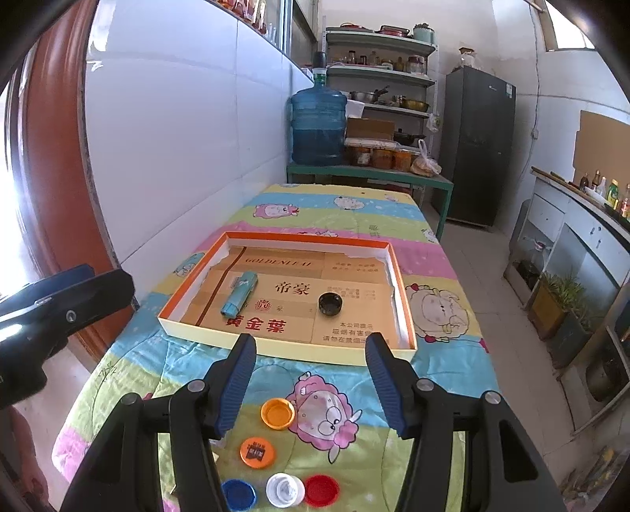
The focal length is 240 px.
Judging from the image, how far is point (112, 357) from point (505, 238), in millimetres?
2646
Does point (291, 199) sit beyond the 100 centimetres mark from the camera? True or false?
false
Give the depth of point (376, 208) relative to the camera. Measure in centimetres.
64.0
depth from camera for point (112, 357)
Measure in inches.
8.9
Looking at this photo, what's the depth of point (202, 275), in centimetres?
35.8
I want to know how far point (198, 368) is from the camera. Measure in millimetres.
235
